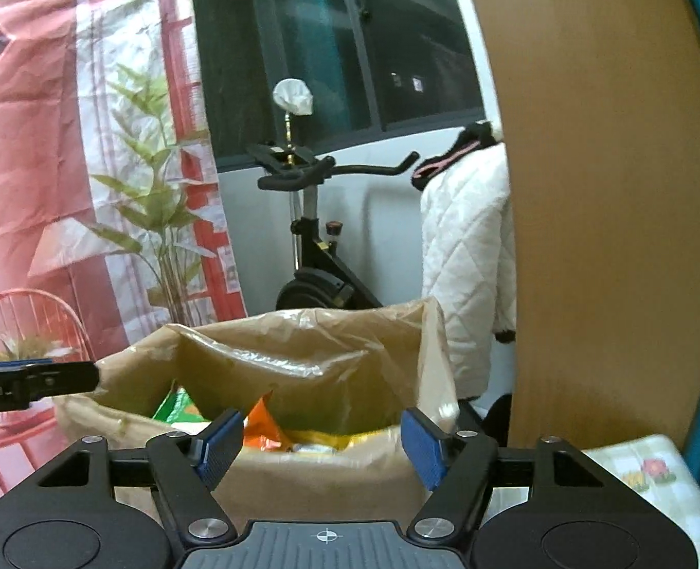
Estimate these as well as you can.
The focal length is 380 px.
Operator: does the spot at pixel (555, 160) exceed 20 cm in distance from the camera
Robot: Yes.
